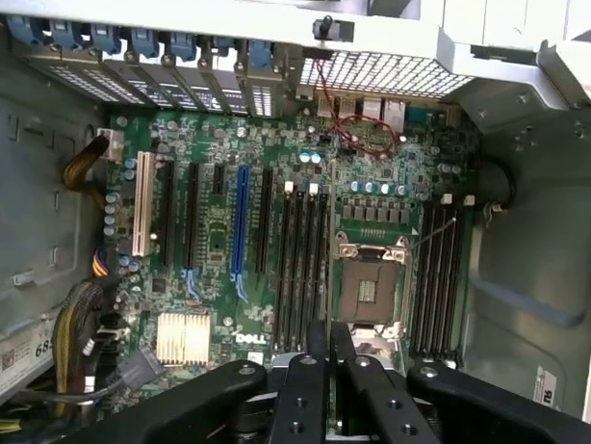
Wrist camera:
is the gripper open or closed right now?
The gripper looks closed, with its fingertips together.

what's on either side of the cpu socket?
banks of black memory slots

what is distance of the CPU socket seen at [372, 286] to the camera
33.9 centimetres

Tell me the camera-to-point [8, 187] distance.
21.6 centimetres

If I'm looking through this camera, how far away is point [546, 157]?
25.6 centimetres

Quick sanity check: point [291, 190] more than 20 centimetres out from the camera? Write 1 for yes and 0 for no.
1

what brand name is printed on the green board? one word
DELL

